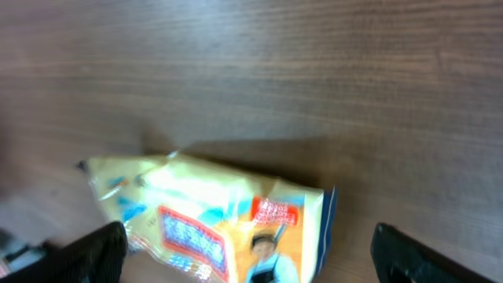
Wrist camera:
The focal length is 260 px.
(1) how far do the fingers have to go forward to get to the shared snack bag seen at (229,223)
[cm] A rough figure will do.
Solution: 5
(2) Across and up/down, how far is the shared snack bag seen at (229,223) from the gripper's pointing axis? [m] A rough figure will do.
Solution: 0.01 to the left, 0.04 down
